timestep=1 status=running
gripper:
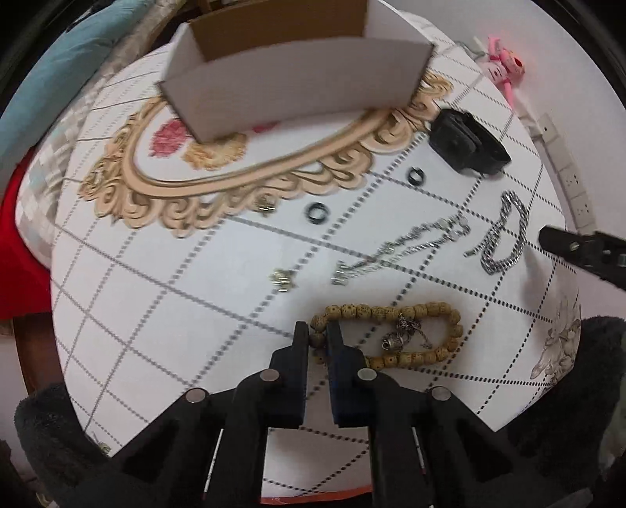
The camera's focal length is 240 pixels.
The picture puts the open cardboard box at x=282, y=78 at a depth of 11.5 centimetres.
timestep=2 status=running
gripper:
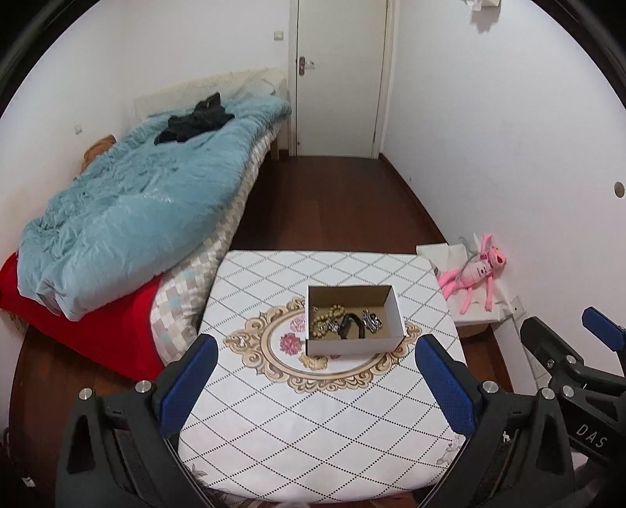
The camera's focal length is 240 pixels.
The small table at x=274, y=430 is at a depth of 32.8 centimetres.
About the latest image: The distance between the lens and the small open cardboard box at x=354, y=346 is 40.6 centimetres.
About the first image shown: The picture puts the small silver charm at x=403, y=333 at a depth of 13.1 centimetres.
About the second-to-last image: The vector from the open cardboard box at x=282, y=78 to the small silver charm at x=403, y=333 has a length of 17.2 centimetres.
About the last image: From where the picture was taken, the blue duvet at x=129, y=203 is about 46.9 centimetres away.
